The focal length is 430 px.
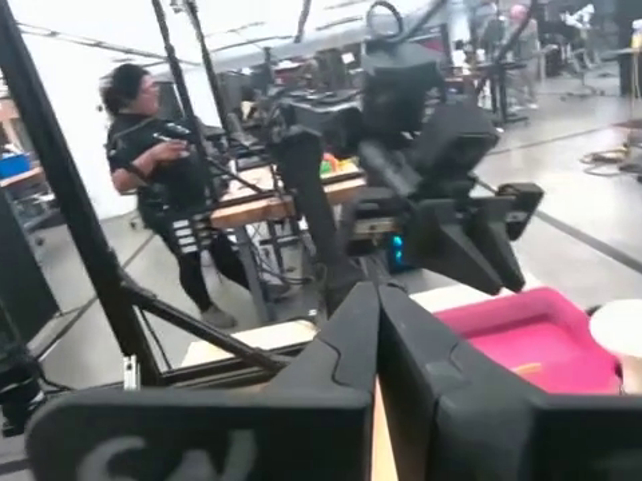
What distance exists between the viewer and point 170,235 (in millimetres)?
2194

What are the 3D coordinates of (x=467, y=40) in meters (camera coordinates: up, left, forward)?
(2.298, -1.683, 4.875)

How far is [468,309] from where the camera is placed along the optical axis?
0.75 meters

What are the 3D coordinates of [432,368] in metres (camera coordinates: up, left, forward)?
(-0.019, -0.017, 0.065)

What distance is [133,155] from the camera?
2.09m

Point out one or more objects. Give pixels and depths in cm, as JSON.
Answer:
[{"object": "person", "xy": [161, 159], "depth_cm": 207.7}]

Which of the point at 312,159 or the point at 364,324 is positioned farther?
the point at 312,159

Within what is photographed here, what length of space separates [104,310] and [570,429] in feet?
2.59

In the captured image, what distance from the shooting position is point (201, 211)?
221.8 cm

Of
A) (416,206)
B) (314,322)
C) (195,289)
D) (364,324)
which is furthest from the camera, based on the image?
(195,289)

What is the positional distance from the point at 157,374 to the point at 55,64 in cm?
465.7

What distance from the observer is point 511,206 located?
0.38m

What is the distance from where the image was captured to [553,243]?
2917 millimetres

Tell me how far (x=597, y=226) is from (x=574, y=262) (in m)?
0.57

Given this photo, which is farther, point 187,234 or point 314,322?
point 187,234

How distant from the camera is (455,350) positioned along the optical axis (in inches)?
2.76

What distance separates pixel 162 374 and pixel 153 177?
5.008 feet

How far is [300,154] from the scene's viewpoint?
0.69 meters
